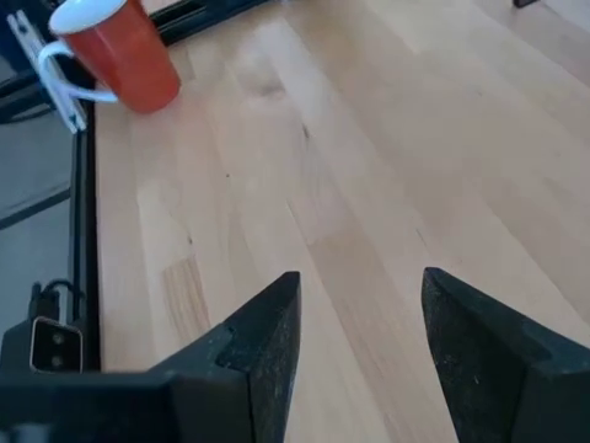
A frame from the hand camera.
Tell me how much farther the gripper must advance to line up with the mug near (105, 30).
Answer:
The mug near (105, 30) is 14.0 inches ahead.
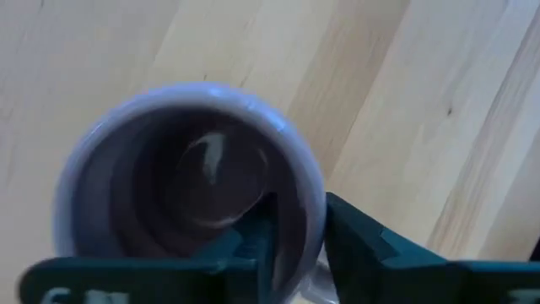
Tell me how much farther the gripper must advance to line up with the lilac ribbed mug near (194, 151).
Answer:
The lilac ribbed mug near (194, 151) is 2.6 inches ahead.
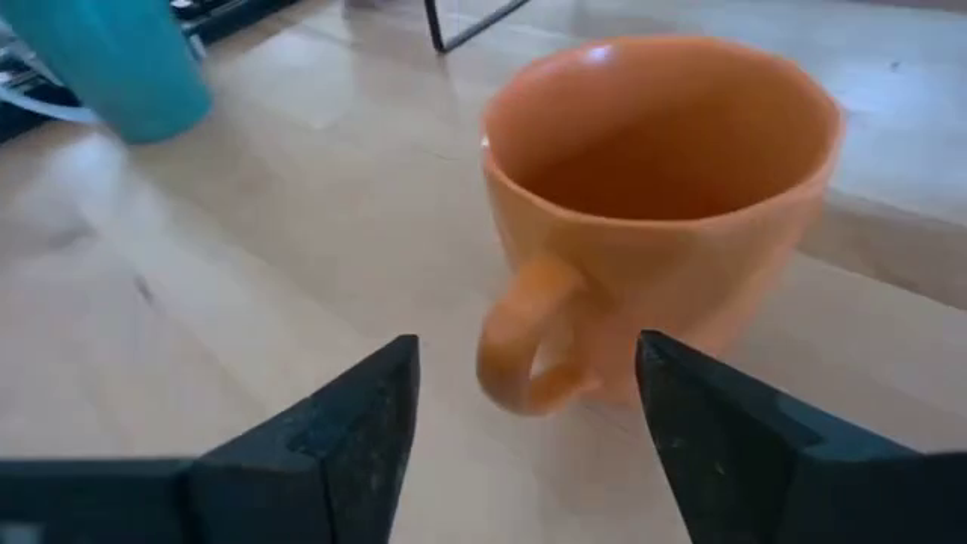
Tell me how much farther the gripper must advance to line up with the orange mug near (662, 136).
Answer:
The orange mug near (662, 136) is 3.0 inches ahead.
